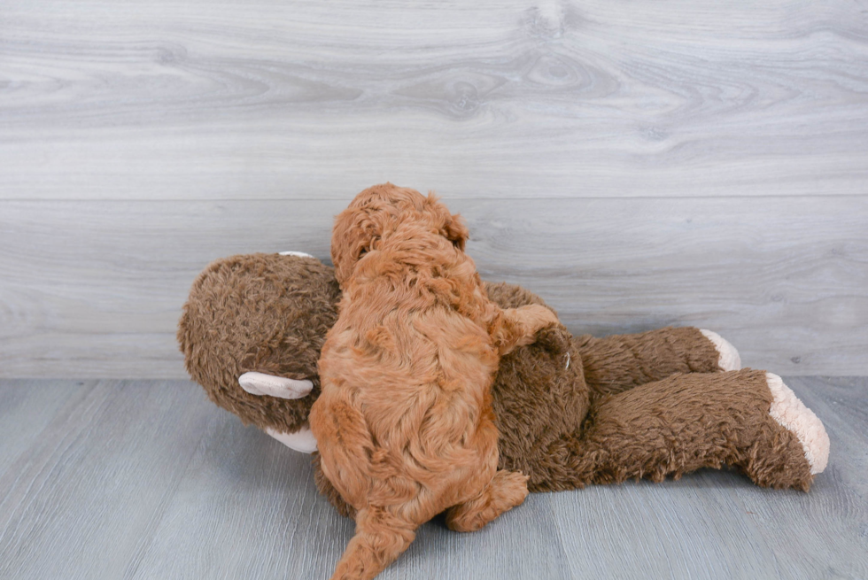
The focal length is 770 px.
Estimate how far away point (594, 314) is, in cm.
76.1
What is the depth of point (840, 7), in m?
0.672
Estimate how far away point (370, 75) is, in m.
0.686
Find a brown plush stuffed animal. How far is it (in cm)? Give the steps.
Pixel: (532, 385)
Endpoints: (182, 328), (825, 443)
Size in pixels = √((825 − 182)² + (443 − 328)²) = 653 px
True size ≈ 53.0 cm
Distance from the camera = focal length × true size / size in pixels = 770 × 53.0 / 653 = 62.5 cm
